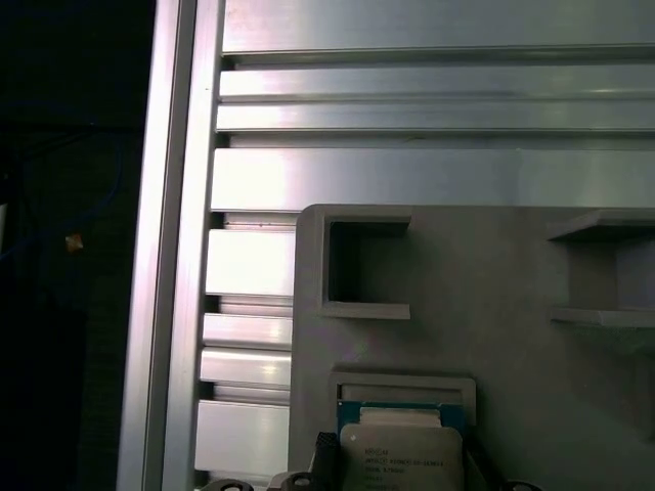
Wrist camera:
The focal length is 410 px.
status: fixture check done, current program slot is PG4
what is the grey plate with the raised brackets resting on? a slotted silver metal surface
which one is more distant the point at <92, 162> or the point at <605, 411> point at <92, 162>
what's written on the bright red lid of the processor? the processor's lid isn't red, it's a silvery grey metal with small printed text on it.
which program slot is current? the current program slot is PG4.
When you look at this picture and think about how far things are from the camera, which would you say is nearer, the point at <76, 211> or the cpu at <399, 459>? cpu at <399, 459>
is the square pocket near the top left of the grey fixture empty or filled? empty
